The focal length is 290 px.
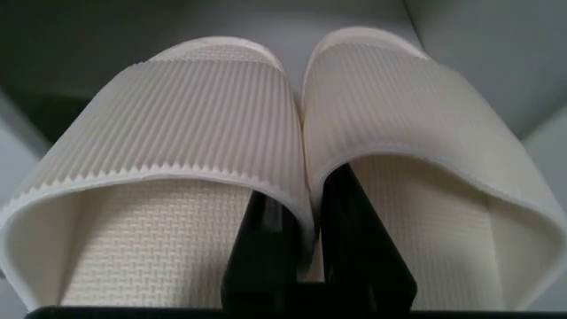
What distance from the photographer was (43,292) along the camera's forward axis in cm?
10.9

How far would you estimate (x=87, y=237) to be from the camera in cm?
11.4

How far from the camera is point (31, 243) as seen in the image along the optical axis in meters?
0.103

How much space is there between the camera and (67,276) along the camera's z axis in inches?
4.56

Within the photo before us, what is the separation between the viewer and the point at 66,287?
11.4 centimetres

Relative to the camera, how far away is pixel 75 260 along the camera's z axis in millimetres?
116

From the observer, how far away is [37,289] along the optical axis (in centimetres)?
10.7
